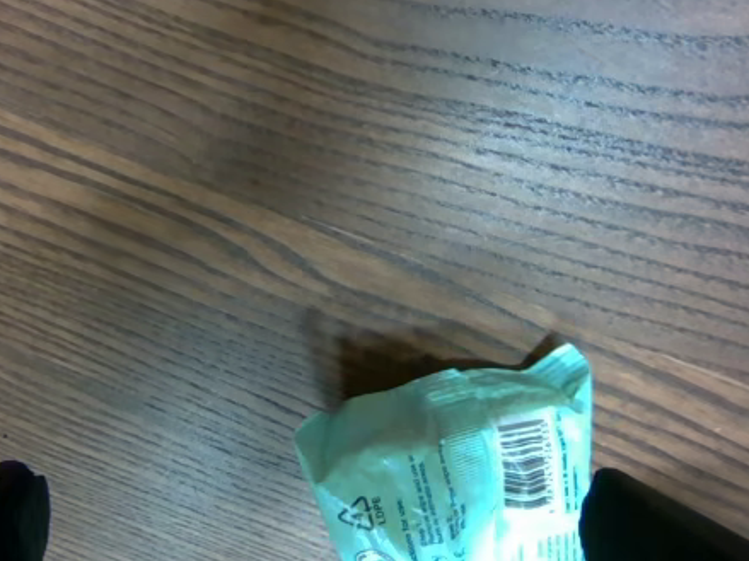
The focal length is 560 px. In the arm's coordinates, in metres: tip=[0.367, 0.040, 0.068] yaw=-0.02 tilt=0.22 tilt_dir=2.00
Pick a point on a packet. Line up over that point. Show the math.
Packet: pixel (447, 459)
Going straight down, the gripper lands at: (326, 346)
Gap right in the image ≈ 0.034 m
Gap up in the image ≈ -0.024 m
Image right, in the arm's axes = (cos(yaw), sin(yaw)) = (cos(-0.02), sin(-0.02)) = (1.000, -0.020)
Image up, in the arm's axes = (-sin(yaw), cos(yaw)) = (0.020, 1.000)
Move = gap right × image right + gap up × image up = 0.034 × (1.000, -0.020) + (-0.024) × (0.020, 1.000) = (0.034, -0.025) m
Goal = tip + move = (0.367, 0.040) + (0.034, -0.025) = (0.401, 0.015) m
Distance to move = √(0.034² + (-0.025)²) = 0.042 m
Lined up to begin with (within 0.02 m)? 0.042 ≥ 0.02, so no
